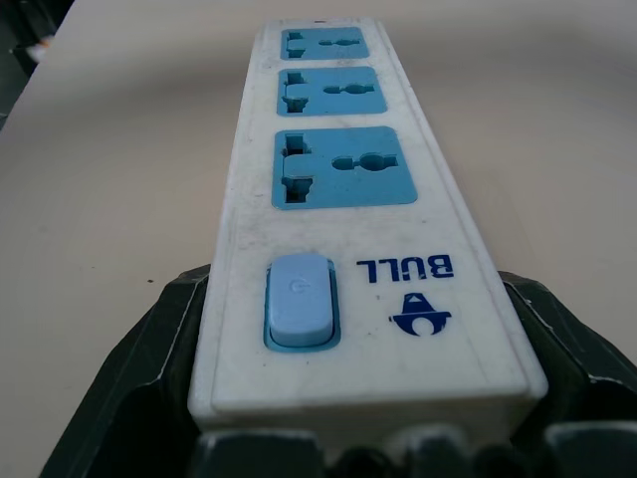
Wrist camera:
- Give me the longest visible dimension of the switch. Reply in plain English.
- That's around 16mm.
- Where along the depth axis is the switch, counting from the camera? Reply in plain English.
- Close to 64mm.
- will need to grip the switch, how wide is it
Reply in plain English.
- Probably around 11mm.
